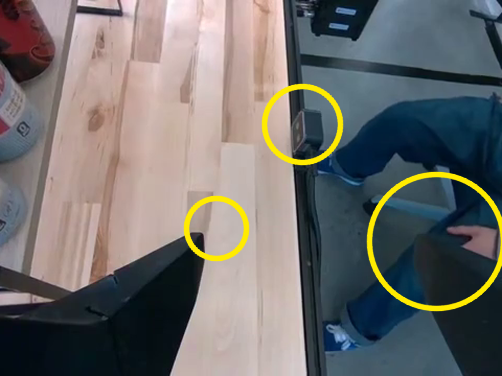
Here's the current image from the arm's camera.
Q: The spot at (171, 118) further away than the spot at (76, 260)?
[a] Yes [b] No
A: a
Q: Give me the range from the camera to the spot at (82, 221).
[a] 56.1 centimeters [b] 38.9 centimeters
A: b
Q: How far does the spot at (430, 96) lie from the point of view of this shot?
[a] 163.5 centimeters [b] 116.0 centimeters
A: a
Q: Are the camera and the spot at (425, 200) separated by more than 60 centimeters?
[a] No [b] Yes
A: b
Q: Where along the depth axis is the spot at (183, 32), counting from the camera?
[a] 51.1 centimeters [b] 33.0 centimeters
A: a
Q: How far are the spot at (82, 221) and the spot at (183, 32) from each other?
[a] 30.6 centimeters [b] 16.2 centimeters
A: a
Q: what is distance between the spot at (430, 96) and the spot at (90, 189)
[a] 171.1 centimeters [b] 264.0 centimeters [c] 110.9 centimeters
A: a
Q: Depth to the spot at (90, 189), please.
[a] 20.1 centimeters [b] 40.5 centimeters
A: b
